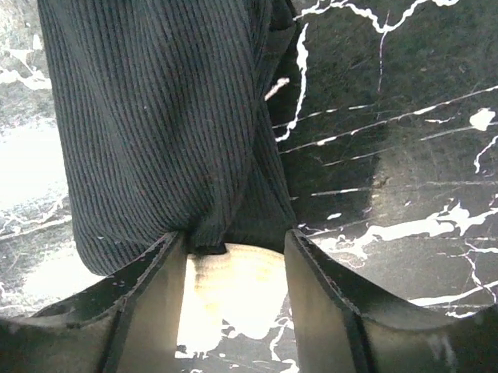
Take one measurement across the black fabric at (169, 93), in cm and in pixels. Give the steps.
Physical size ≈ 7.5 cm
Edge pixels: (56, 109), (271, 80)
Size in the image = √((271 − 56)² + (109 − 80)²) = 217 px
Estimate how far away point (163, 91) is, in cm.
11.8
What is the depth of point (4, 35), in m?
0.140
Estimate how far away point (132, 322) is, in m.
0.081
